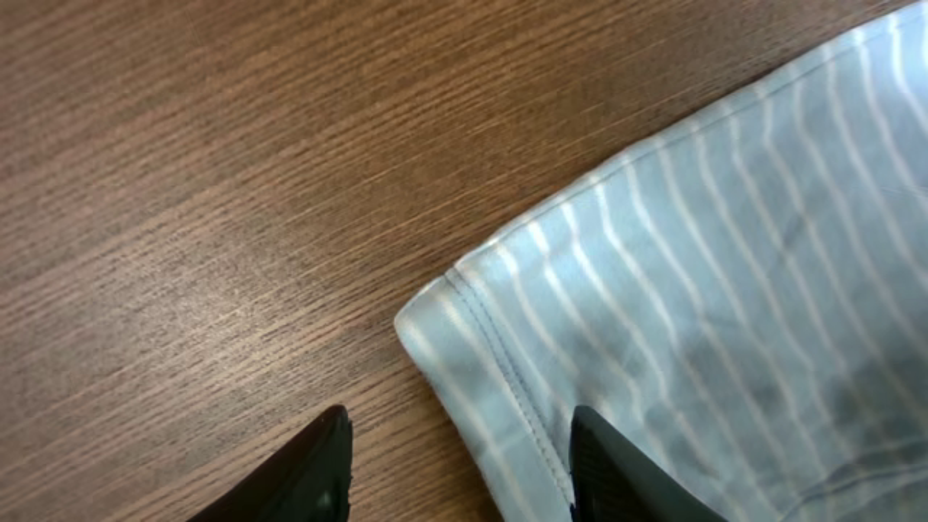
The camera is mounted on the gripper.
Operator: Tell me how to nudge the arm so it's aiming right at the striped cloth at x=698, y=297. [m] Roughly is fine.
Robot: right: 0.07 m, up: 0.00 m
Operator: What's the along-axis gap between the gripper tips and the striped cloth, in m? Roughly is fine.
Robot: 0.04 m
